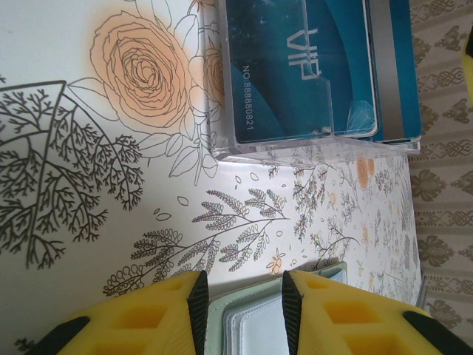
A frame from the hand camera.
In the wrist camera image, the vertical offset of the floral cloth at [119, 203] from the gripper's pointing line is 27 mm up.
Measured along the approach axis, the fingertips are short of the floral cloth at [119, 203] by 5 mm.
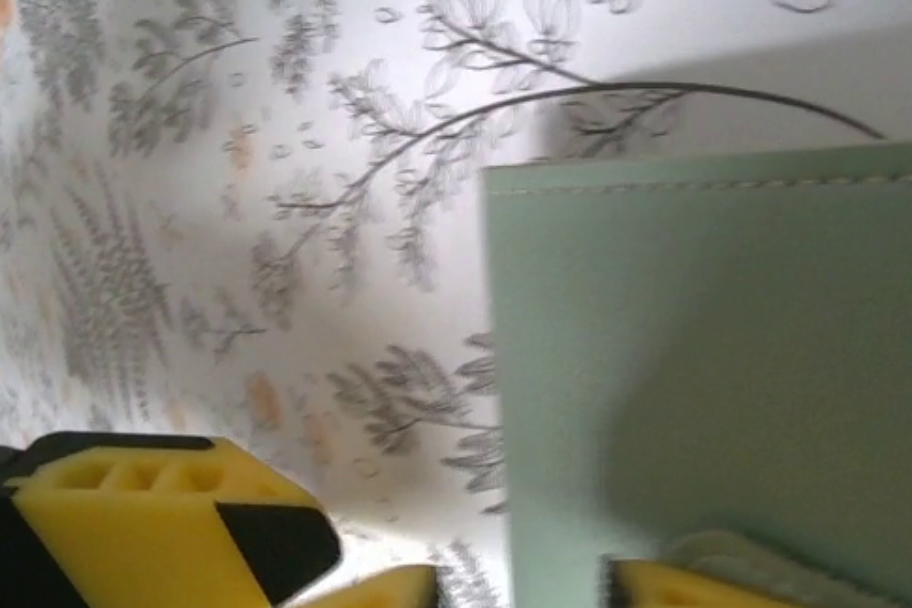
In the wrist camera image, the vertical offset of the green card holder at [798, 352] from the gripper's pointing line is 37 mm up.
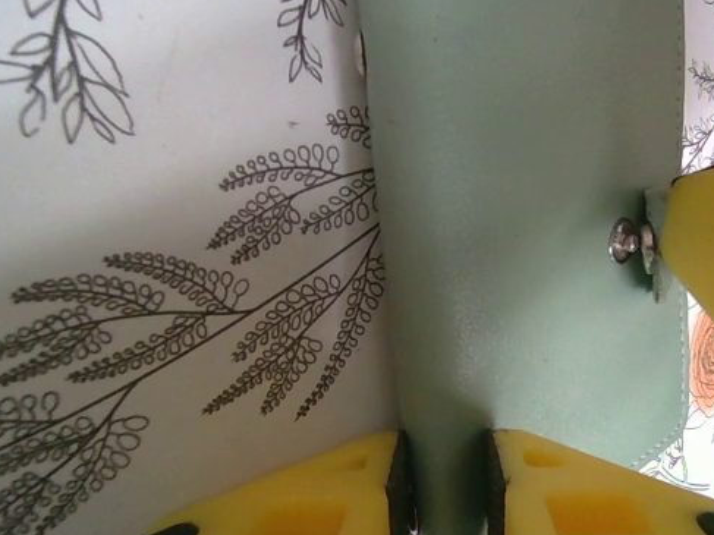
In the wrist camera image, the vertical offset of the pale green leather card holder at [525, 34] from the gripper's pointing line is 63 mm up.
